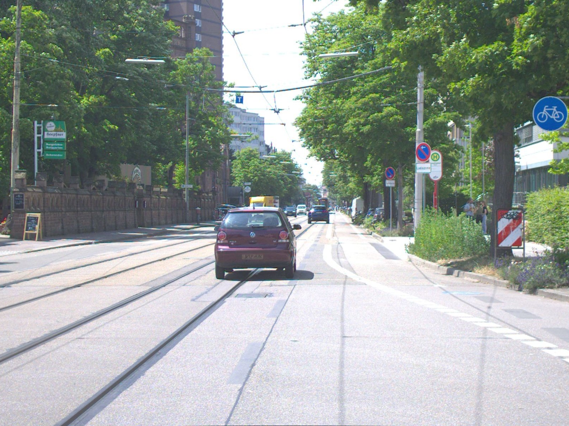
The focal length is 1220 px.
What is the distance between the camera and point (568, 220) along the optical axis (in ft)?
127

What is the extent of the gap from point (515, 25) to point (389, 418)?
49.1 feet

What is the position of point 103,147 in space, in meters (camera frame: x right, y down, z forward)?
(-10.38, -3.73, 69.72)

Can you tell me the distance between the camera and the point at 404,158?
2435 inches

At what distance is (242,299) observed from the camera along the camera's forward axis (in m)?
20.5

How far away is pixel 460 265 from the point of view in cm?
2975

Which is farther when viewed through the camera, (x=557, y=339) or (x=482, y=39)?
(x=482, y=39)

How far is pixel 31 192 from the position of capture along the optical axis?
166 ft

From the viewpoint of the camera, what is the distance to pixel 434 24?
23.7 m

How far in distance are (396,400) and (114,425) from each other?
227 centimetres

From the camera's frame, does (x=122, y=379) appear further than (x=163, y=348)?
No

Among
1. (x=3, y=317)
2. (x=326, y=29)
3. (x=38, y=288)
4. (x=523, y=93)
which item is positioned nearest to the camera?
(x=3, y=317)

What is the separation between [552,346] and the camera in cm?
1301

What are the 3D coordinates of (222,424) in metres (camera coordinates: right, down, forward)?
(-0.44, 1.48, 8.56)

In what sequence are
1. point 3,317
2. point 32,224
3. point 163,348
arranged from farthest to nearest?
point 32,224, point 3,317, point 163,348

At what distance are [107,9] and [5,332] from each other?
51.0 metres

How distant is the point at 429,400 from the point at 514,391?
0.83 m

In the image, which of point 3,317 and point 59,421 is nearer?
point 59,421

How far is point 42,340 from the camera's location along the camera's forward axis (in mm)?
13968

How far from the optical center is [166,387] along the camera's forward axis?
10.3 meters

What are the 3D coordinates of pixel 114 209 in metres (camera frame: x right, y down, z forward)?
(-9.51, -0.16, 68.11)

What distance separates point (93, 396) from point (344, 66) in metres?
54.6

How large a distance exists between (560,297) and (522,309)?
7.18 feet
